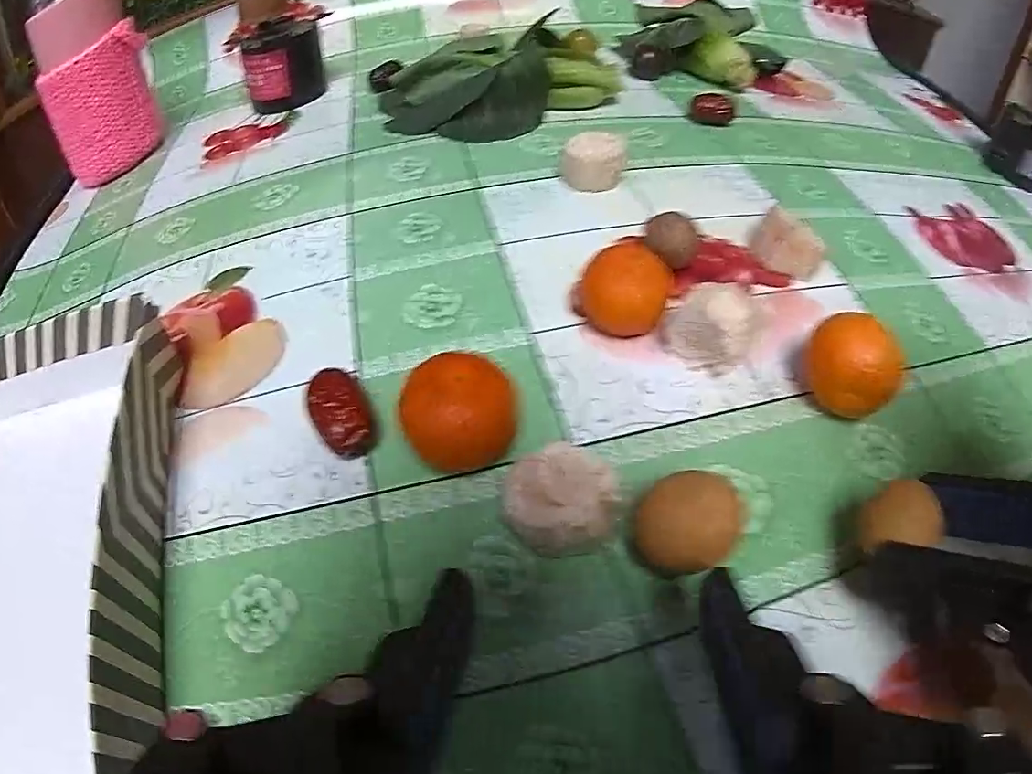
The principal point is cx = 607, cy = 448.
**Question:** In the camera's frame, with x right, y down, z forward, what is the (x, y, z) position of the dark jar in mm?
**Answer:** -191, -232, 264

